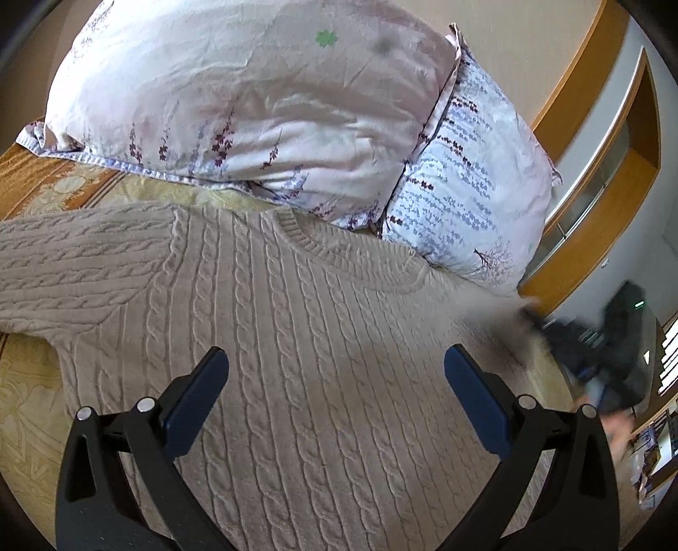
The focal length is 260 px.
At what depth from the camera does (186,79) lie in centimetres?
15.7

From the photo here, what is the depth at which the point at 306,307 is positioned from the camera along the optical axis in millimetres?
212

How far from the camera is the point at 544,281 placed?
4.434 feet

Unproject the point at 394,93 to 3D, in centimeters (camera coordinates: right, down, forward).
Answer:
(6.9, -22.3, 25.4)

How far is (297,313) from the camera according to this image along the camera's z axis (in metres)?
0.20

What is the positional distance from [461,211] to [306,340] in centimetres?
30.2

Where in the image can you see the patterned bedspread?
(29, 402)

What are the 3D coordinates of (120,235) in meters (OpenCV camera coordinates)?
(-0.172, -0.033, 0.151)

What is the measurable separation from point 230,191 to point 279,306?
157 mm

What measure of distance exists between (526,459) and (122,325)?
191mm

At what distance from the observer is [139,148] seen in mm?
189

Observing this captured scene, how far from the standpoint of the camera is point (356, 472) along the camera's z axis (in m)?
0.13

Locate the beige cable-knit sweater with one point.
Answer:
(296, 339)

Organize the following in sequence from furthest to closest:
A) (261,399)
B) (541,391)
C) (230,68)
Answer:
(541,391) > (230,68) > (261,399)

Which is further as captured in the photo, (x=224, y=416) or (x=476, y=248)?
(x=476, y=248)

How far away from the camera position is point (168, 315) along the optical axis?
139 mm

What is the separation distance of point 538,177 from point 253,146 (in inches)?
20.70

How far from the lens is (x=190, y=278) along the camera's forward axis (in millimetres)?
167

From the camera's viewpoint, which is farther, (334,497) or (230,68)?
(230,68)
